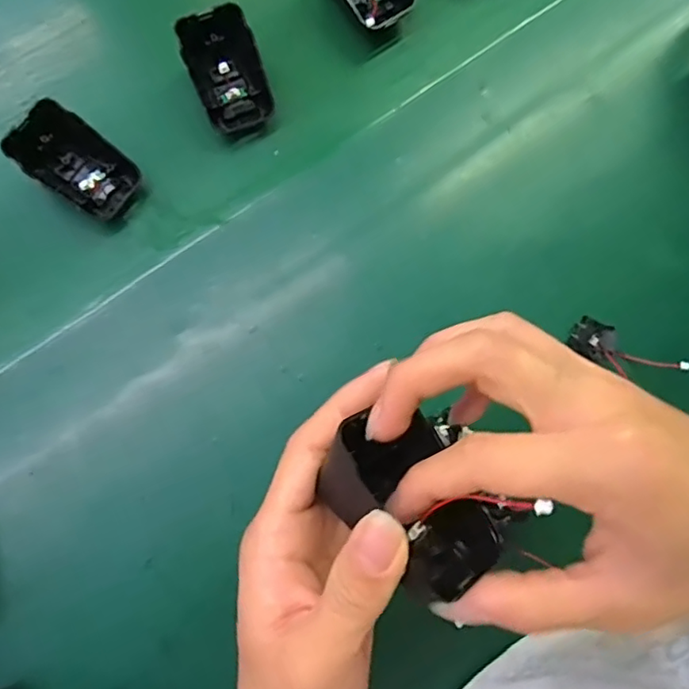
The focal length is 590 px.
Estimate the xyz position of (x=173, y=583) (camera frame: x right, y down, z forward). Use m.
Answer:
(-0.093, 0.130, 0.319)

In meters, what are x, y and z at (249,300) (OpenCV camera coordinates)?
(-0.057, -0.026, 0.352)

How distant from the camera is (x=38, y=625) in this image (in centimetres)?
32.3

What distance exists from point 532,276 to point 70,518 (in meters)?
0.307

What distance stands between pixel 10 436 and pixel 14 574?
76 mm

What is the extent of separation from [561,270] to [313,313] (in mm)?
159

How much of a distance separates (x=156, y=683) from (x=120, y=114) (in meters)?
0.341

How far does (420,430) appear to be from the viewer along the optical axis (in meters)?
0.226

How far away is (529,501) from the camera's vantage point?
0.612ft

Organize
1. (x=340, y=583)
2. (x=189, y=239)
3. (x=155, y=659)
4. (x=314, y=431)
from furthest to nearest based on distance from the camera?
(x=189, y=239) → (x=155, y=659) → (x=314, y=431) → (x=340, y=583)

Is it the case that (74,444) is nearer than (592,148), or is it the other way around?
(74,444)

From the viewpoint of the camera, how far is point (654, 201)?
15.17 inches

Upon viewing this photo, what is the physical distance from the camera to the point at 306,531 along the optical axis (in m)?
0.219

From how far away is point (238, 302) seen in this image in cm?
35.2

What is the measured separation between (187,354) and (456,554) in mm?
196

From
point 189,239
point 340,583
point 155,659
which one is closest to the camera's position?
point 340,583

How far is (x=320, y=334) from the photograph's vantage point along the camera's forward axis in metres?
0.350

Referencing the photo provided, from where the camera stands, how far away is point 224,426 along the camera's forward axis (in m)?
0.339

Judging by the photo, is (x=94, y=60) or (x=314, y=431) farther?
(x=94, y=60)

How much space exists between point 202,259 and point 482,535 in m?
0.231

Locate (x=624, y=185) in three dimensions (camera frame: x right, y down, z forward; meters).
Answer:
(0.180, -0.102, 0.381)

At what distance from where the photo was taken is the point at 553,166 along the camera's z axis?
14.82 inches
